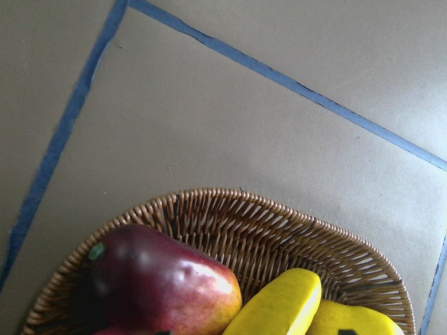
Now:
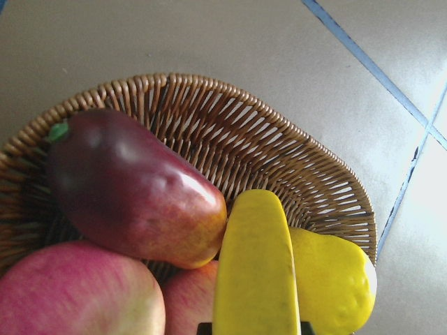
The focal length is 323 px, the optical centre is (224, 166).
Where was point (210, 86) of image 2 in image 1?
[214, 195]
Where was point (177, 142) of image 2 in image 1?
[197, 235]
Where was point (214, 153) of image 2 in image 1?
[232, 239]
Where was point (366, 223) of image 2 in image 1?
[397, 291]
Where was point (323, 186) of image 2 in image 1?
[344, 258]
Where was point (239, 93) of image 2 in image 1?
[240, 195]
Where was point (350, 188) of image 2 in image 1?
[371, 259]
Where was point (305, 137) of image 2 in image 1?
[310, 220]
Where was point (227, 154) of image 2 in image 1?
[244, 239]
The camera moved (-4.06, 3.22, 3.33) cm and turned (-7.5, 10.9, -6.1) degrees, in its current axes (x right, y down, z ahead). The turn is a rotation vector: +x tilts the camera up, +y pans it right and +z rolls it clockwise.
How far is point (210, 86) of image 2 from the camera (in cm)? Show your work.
Match in image 1: (214, 195)
Lens distortion: small
Corrected for the turn = (214, 195) rotated by (7.5, -10.9, 6.1) degrees = (151, 148)
Shift in y = 148 - 86 = 62 px
Pixels from centre = 148 - 166 = -18 px
Depth = (focal length × move down - pixels from centre × move ahead) / shift = (323 × 3.22 - (-18) × 3.33) / 62 = (1040.06 - (-59.94)) / 62 = 1100 / 62 = 17.7 cm
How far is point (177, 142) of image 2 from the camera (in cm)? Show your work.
Match in image 1: (197, 235)
Lens distortion: small
Corrected for the turn = (197, 235) rotated by (7.5, -10.9, 6.1) degrees = (129, 187)
Shift in x = 129 - 177 = -48 px
Pixels from centre = 129 - 224 = -95 px
Depth = (focal length × move right - pixels from centre × move ahead) / shift = (323 × (-4.06) - (-95) × 3.33) / (-48) = (-1311.38 - (-316.35)) / (-48) = -995.03 / (-48) = 20.7 cm
